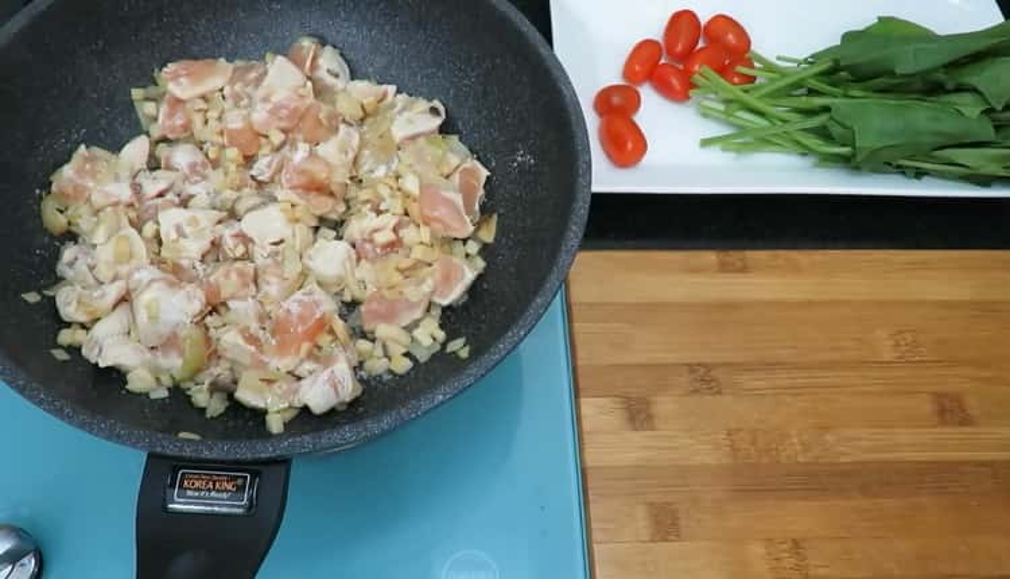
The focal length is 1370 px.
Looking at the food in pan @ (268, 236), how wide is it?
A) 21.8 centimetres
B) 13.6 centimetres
A
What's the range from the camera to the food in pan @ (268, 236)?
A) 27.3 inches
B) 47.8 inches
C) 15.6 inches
A
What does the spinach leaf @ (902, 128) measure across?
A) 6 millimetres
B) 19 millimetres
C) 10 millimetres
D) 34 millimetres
D
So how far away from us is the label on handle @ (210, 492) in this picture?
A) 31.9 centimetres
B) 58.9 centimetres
B
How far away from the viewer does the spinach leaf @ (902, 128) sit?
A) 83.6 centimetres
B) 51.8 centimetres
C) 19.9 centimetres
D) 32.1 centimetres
A
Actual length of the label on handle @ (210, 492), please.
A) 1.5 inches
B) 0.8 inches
A
